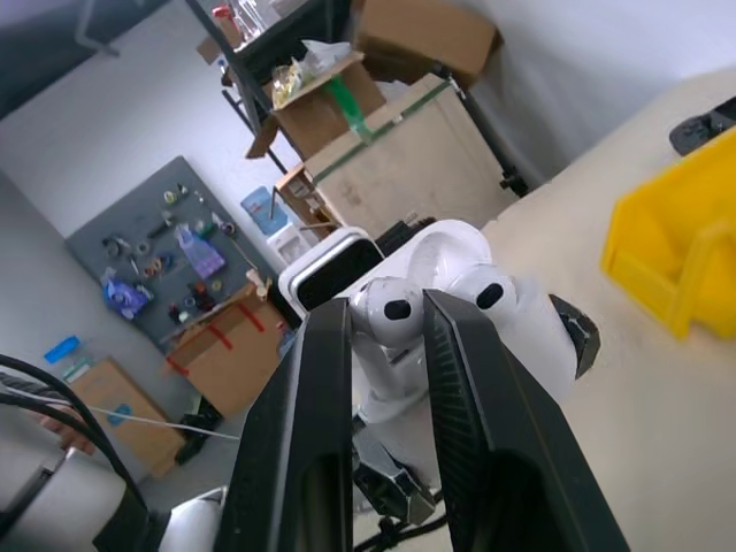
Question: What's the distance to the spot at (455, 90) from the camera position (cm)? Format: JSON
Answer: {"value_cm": 105.1}

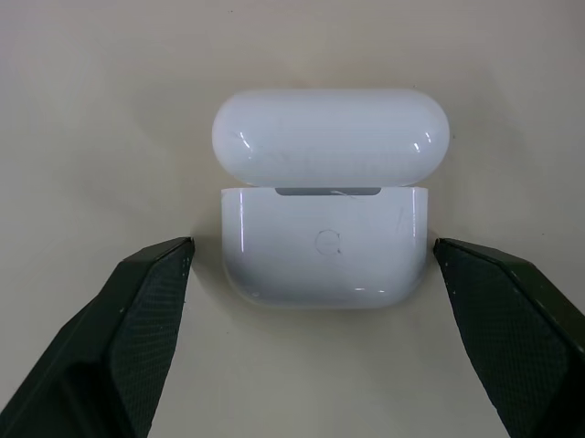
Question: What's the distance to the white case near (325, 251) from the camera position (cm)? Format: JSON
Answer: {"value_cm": 8.6}

